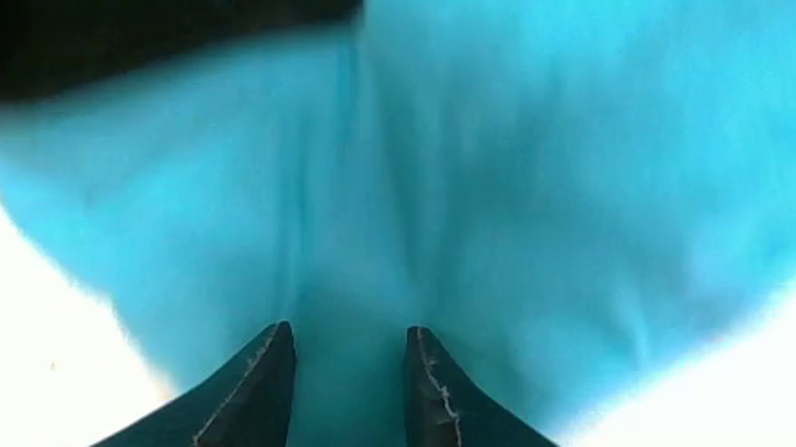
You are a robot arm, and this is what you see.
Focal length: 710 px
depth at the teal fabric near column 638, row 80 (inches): 5.7
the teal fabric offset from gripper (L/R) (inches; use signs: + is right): 2.3
